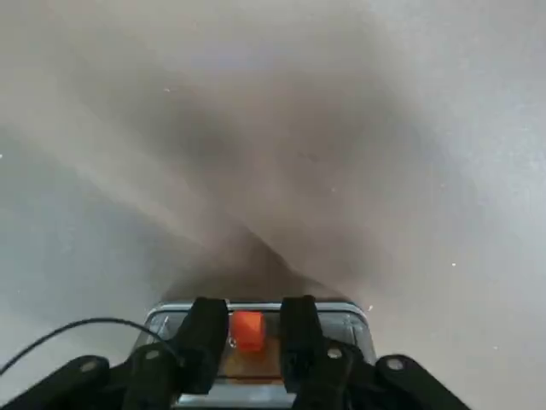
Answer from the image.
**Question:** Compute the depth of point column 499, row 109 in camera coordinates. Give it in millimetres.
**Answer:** 128 millimetres

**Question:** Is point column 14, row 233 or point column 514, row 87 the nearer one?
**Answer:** point column 514, row 87

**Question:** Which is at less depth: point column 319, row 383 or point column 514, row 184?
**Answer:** point column 319, row 383

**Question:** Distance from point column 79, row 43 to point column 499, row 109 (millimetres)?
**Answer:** 163 millimetres

